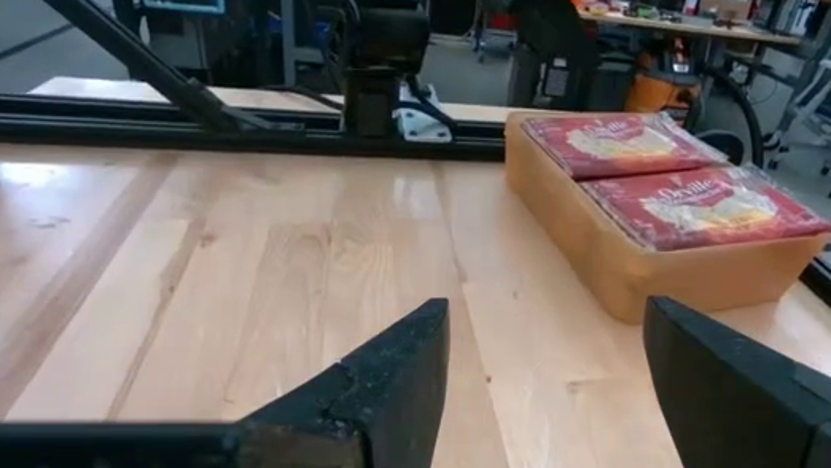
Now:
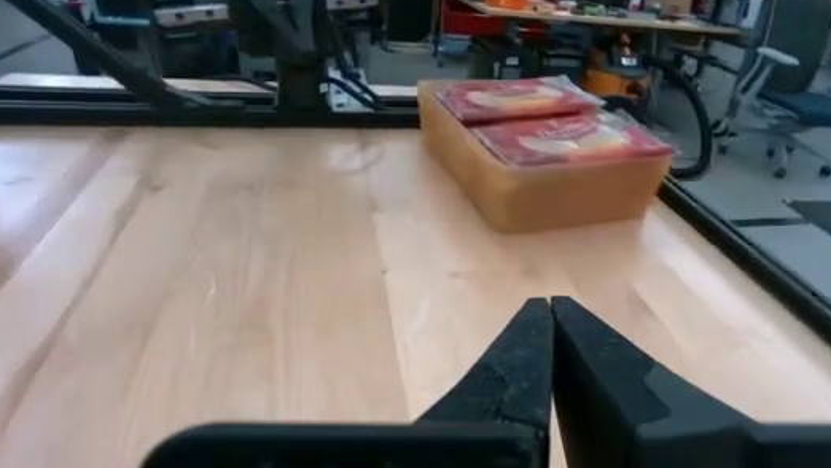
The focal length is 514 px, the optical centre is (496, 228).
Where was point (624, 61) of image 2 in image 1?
[676, 67]
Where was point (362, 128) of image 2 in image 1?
[436, 160]
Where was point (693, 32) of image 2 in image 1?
[749, 40]
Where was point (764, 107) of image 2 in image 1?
[823, 123]
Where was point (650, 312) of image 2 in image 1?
hidden
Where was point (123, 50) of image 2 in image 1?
[168, 35]
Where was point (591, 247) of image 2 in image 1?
hidden
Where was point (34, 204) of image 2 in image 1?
[68, 258]
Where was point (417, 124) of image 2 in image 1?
[501, 159]
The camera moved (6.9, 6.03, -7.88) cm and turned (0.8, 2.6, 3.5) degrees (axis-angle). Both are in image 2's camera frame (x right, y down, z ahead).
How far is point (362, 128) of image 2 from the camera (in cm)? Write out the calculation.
Match in image 1: (436, 160)
Lens distortion: small
Corrected for the turn = (436, 160) rotated by (-0.8, -2.6, -3.5) degrees = (408, 171)
Disparity in x = 408 − 362 = 46 px
Pixels from centre = 408 − 496 = -88 px
Depth = (focal length × move right − pixels from centre × move ahead) ÷ disparity = (514 × 6.9 − (-88) × (-7.88)) ÷ 46 = (3546.6 − 693.44) ÷ 46 = 2853.16 ÷ 46 = 62.0 cm
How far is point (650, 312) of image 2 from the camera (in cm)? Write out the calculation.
Match in image 1: hidden, so can't triangulate
Depth ≈ 37.4 cm
